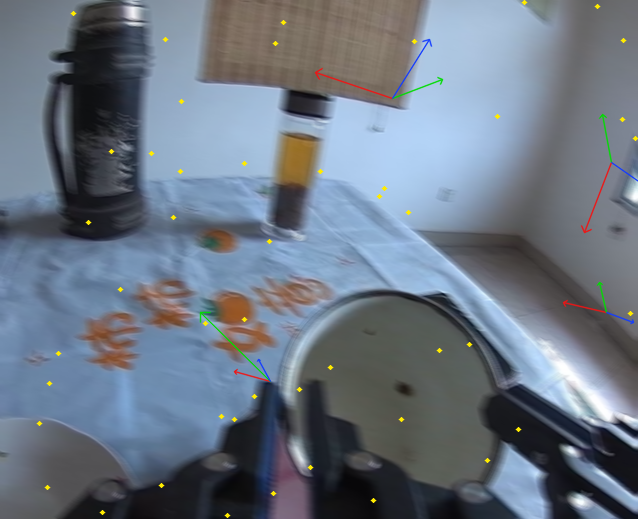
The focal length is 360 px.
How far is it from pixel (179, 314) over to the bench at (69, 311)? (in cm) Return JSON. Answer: {"estimate_cm": 12.6}
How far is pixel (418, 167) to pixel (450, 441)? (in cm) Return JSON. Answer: {"estimate_cm": 233.8}
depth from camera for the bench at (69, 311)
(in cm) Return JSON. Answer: {"estimate_cm": 31.0}
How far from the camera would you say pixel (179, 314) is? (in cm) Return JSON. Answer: {"estimate_cm": 34.5}
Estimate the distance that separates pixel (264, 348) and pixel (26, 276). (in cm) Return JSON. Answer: {"estimate_cm": 32.0}
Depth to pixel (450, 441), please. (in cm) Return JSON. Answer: {"estimate_cm": 14.9}
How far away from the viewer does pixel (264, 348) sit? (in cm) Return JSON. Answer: {"estimate_cm": 33.5}
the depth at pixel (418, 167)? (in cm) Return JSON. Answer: {"estimate_cm": 229.4}
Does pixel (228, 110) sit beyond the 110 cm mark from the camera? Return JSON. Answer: {"estimate": true}
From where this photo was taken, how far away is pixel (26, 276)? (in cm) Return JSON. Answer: {"estimate_cm": 33.8}
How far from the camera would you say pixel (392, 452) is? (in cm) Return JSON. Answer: {"estimate_cm": 15.4}
